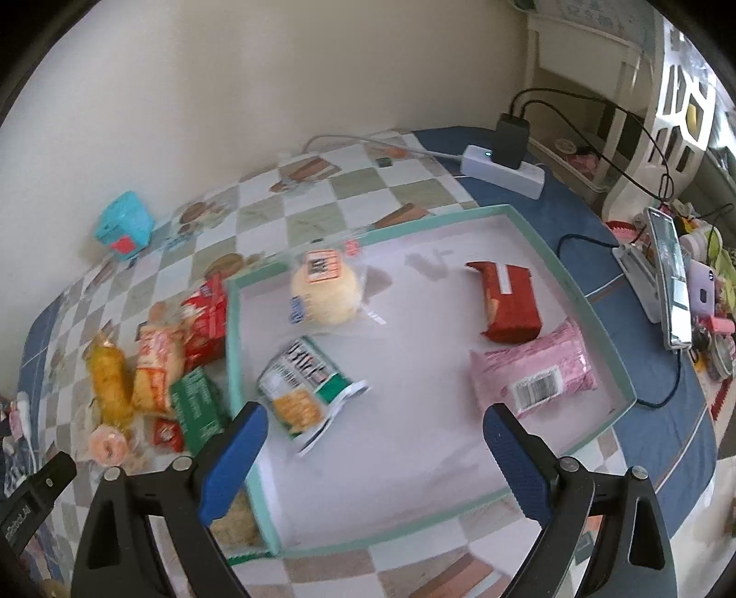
> Roughly how far is the spot at pixel x=181, y=187 from the spot at pixel x=397, y=256 in the actual scene?
0.387m.
> What's the range from the camera to the spot at pixel x=172, y=253?
0.315m.
> distance the spot at pixel x=260, y=486 and the spot at pixel x=460, y=297
0.217m.
> What's the straight distance from the spot at pixel x=172, y=253 over to the spot at pixel x=297, y=402?
0.310m.
> In terms of depth, which comes first from the camera: the spot at pixel x=181, y=187 or the spot at pixel x=506, y=202?
The spot at pixel x=506, y=202.
> Please compare the spot at pixel x=397, y=256 and the spot at pixel x=297, y=402 and say which is nearer to the camera.
The spot at pixel x=297, y=402.
